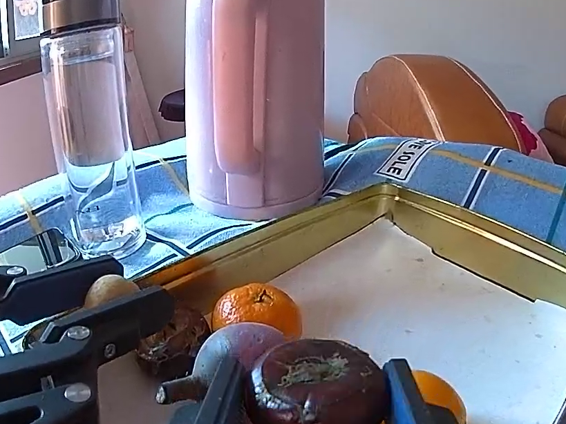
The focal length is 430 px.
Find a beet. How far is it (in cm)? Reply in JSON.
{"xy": [314, 395], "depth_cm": 9.9}
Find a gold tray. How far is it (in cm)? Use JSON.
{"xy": [487, 248], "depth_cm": 28.4}
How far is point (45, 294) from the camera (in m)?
0.137
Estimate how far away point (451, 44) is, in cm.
205.5
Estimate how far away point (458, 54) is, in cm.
208.1
